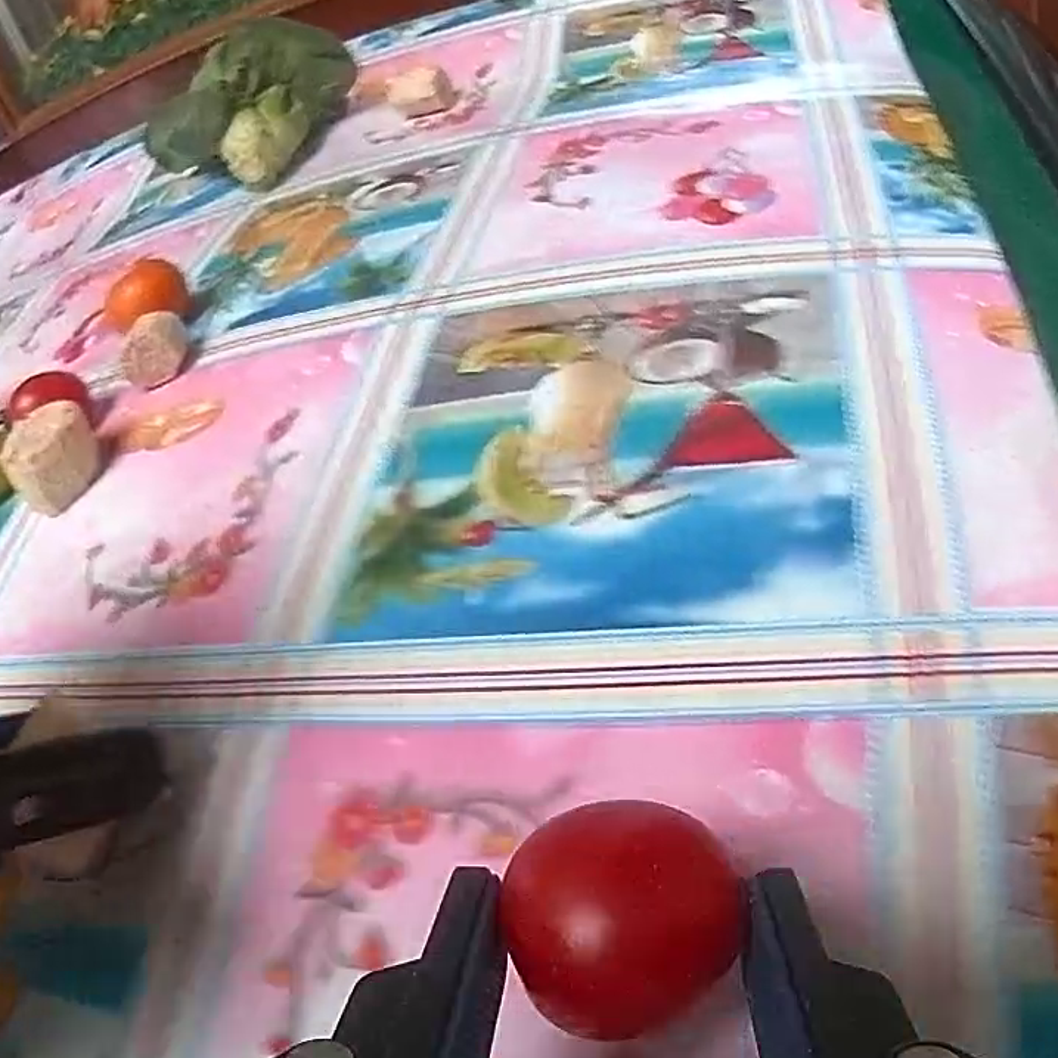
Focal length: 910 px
Width across the red tomato near column 623, row 900, please. Round it.
=> 3 cm
